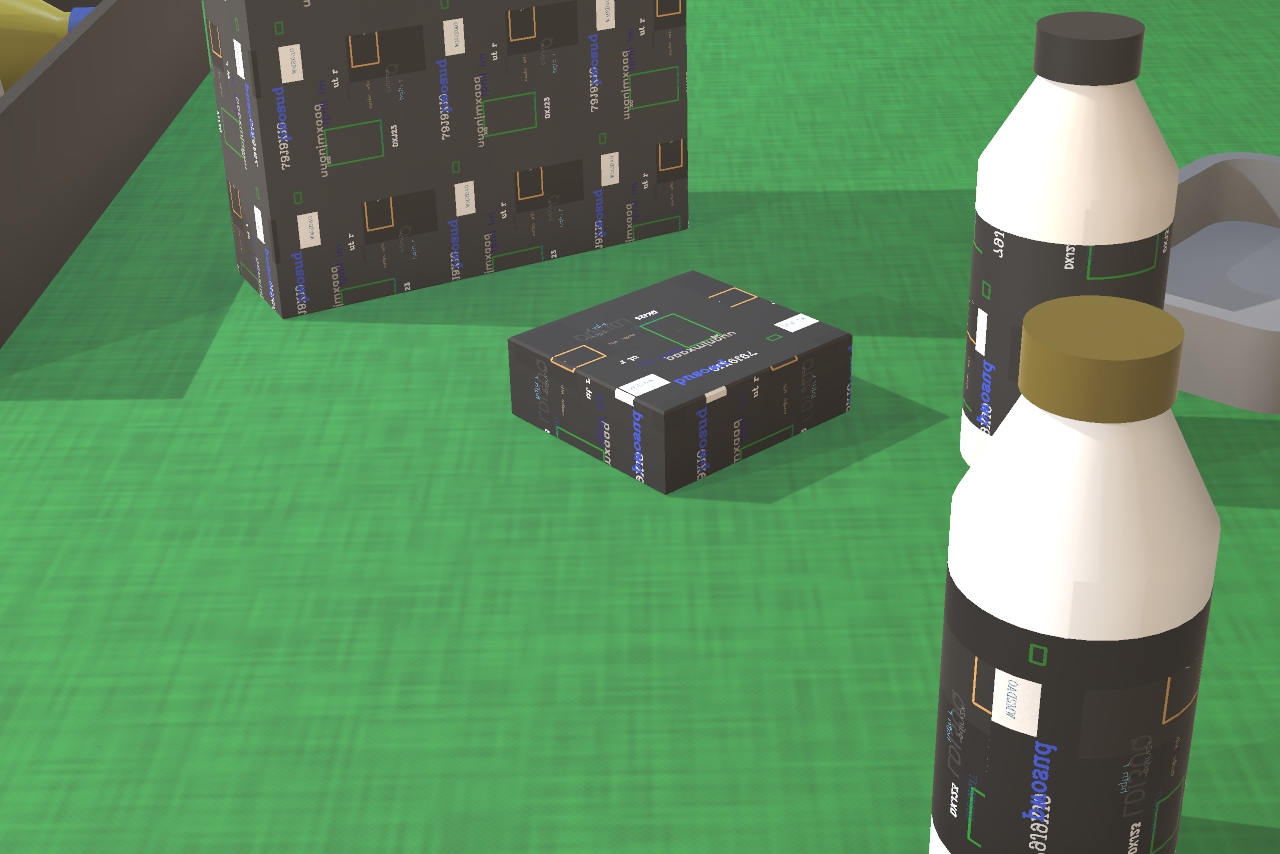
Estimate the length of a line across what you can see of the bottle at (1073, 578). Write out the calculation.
Real size ≈ 5.1 cm
Opposite edges: (947, 570), (1212, 587)
Size in pixels = √((1212 − 947)² + (587 − 570)²) = 266 px
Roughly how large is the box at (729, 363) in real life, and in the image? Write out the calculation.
Real size ≈ 9.9 cm
Opposite edges: (546, 431), (831, 326)
Size in pixels = √((831 − 546)² + (431 − 326)²) = 304 px
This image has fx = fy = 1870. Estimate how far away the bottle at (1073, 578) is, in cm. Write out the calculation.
Distance from the camera = focal length × real size / size in pixels = 1870 × 5.1 / 266 = 35.9 cm
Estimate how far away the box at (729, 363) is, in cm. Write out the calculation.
Distance from the camera = focal length × real size / size in pixels = 1870 × 9.9 / 304 = 60.9 cm
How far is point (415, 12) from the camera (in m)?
0.673
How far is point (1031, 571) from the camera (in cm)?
35.5
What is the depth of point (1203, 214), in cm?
74.6
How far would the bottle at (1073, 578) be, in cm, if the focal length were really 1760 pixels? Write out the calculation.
Distance from the camera = focal length × real size / size in pixels = 1760 × 5.1 / 266 = 33.7 cm
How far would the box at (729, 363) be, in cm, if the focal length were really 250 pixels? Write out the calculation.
Distance from the camera = focal length × real size / size in pixels = 250 × 9.9 / 304 = 8.1 cm
